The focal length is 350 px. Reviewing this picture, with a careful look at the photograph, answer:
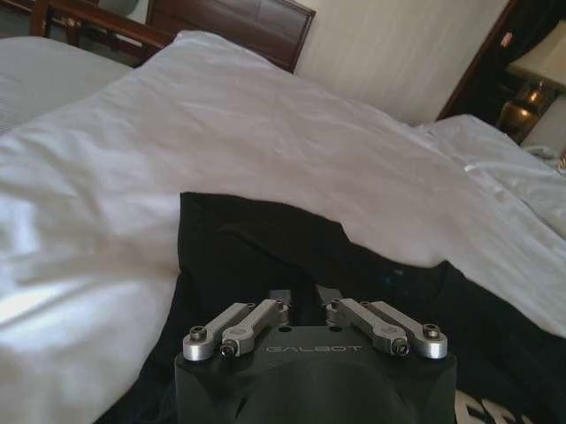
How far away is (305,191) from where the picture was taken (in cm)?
49.2

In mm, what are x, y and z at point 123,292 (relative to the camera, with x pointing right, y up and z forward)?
(-116, -54, 249)

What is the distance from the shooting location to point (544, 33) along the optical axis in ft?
9.481

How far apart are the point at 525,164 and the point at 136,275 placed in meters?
1.176

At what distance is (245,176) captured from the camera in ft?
1.441

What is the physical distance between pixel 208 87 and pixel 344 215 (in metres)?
0.465

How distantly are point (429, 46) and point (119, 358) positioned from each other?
3.563 metres

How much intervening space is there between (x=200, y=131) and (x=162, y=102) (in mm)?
114

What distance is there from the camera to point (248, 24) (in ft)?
8.334

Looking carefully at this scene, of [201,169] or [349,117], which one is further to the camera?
[349,117]

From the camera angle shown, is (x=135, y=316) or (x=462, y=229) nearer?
(x=135, y=316)

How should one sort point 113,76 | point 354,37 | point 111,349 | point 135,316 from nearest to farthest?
point 111,349 < point 135,316 < point 113,76 < point 354,37

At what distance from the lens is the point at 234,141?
552mm

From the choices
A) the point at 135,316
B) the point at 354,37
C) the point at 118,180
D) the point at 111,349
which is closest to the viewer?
the point at 111,349

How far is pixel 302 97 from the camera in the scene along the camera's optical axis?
100.2cm

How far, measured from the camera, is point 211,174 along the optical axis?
0.420 meters

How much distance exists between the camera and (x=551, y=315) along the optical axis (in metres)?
0.497

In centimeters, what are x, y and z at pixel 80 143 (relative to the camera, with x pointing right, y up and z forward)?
(-22.7, 8.1, 38.3)

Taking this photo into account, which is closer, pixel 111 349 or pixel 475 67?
pixel 111 349

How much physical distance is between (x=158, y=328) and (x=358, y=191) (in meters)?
0.415

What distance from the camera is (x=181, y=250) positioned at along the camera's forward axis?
0.295m

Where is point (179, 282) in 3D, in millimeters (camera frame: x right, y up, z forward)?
(-82, -51, 271)

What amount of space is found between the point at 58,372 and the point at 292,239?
0.750 feet
